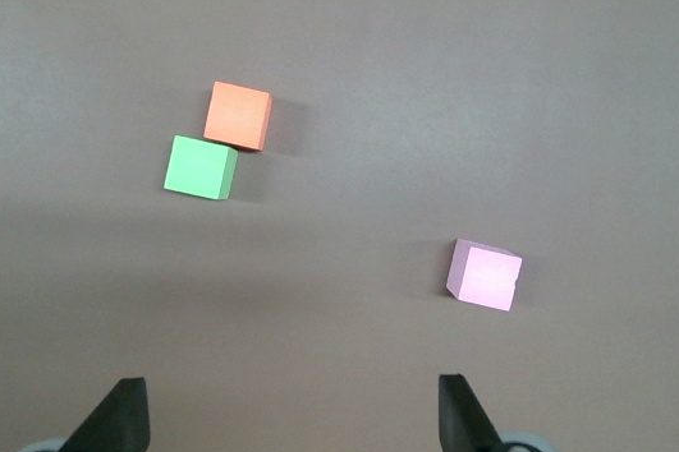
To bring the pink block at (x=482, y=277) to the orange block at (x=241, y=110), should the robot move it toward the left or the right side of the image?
Left.
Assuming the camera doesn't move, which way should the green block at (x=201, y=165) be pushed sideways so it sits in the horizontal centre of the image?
Right.
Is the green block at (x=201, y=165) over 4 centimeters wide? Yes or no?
Yes.
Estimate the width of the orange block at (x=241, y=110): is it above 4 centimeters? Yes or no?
Yes.
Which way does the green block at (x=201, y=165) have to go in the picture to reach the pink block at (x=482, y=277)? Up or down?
Down.
